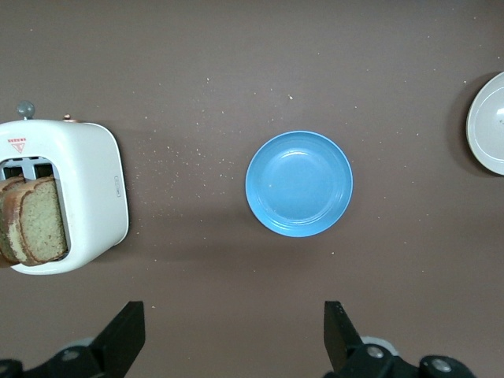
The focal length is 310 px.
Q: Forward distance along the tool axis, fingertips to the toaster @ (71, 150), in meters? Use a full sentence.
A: For the fingertips to be even with the toaster @ (71, 150), the arm must advance 0.265 m.
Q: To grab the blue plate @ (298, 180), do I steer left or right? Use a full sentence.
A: Horizontally, the blue plate @ (298, 180) is offset from the gripper to the right.
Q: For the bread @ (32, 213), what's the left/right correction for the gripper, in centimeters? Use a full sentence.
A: The TCP must translate sideways to align with the bread @ (32, 213), by 26.7 cm to the left.
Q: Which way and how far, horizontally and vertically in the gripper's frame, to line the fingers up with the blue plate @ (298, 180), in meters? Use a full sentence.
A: To line the gripper up with the blue plate @ (298, 180) in its own frame, it should move 0.091 m to the right and 0.048 m up.
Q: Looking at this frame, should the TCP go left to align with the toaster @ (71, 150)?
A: yes
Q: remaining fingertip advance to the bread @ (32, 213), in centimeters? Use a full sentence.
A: The along-axis distance from the fingertips to the bread @ (32, 213) works out to 21.4 cm.
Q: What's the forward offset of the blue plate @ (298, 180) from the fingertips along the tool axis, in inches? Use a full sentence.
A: The blue plate @ (298, 180) lies ahead of the gripper tips, along the gripper axis, by 16.5 in.
